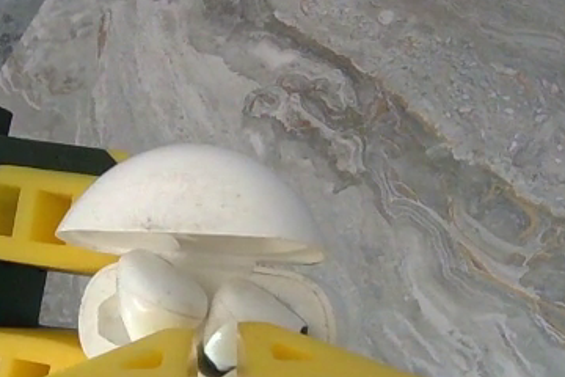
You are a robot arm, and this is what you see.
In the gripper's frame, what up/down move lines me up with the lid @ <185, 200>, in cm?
up: 2.1 centimetres

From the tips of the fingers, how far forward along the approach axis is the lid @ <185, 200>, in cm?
1.1 centimetres

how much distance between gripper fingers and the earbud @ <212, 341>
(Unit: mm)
4 millimetres

